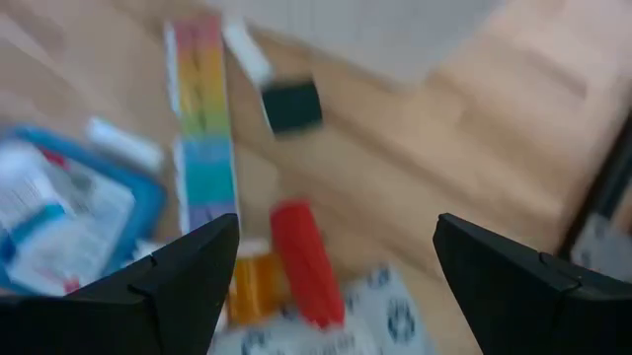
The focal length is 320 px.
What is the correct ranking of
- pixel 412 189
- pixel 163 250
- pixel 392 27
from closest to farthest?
1. pixel 163 250
2. pixel 392 27
3. pixel 412 189

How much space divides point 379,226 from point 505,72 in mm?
221

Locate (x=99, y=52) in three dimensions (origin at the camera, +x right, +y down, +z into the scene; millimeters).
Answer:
(-242, -139, 358)

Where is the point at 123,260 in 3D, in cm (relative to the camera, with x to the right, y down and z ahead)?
(-17.5, 7.8, 29.4)

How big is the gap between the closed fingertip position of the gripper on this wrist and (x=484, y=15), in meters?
0.174

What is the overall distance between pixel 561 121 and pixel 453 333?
25.2 cm

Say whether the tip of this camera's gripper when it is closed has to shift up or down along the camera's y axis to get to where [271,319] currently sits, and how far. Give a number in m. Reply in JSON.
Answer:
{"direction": "down", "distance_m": 0.111}

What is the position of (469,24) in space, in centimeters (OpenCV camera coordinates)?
(10.2, -10.0, 20.9)

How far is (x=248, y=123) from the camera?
1.134 ft

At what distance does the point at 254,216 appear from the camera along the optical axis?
332 mm

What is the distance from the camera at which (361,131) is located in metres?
0.344

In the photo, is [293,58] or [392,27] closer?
[392,27]

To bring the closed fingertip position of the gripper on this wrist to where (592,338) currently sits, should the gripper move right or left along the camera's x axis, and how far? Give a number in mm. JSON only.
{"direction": "right", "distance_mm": 37}

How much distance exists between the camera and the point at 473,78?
35.1cm

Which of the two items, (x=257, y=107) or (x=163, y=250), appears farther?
(x=257, y=107)

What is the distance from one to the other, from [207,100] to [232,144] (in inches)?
2.01

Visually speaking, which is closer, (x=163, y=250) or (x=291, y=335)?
(x=163, y=250)

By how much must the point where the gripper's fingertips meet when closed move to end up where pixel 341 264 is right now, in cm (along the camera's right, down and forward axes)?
(1.7, 7.1, 21.6)

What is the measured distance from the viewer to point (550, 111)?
34.5 centimetres

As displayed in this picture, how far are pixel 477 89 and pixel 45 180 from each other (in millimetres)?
419

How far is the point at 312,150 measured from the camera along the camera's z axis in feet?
1.120

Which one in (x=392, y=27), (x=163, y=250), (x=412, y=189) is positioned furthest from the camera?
(x=412, y=189)

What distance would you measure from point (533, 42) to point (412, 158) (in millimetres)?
194

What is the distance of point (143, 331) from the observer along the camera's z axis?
5.6cm

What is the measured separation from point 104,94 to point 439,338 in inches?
17.19

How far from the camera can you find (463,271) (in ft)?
0.297

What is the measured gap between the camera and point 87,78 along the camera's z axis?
354 millimetres
